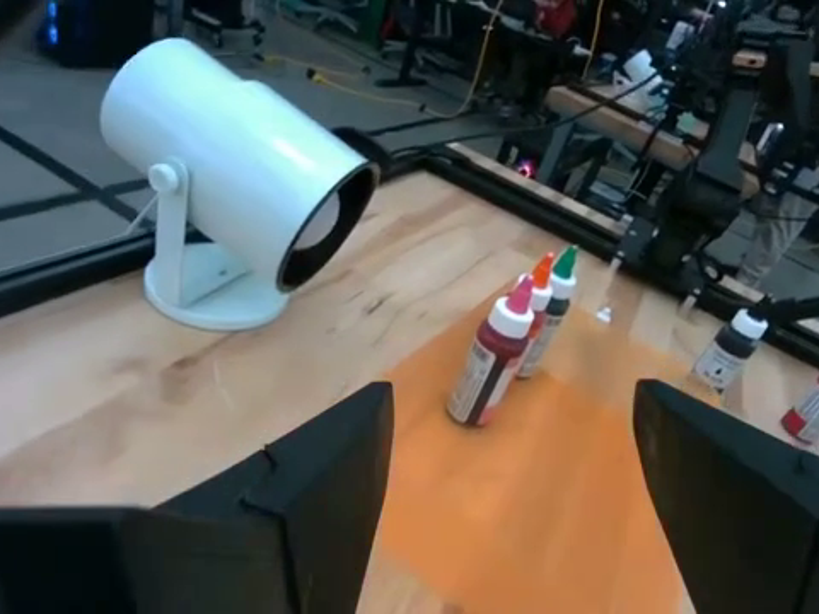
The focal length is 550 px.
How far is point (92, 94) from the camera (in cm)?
272.0
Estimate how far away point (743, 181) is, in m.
0.671
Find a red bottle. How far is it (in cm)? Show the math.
Position in the image: (500, 343)
Opposite edges: (473, 341), (518, 361)
Span in the image = √((518 - 473)² + (361 - 341)²) = 49 px
Real span ≈ 3.4 cm
Distance from the camera = focal length × real span / span in the image = 550 × 3.4 / 49 = 38.2 cm
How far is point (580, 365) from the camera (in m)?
0.535
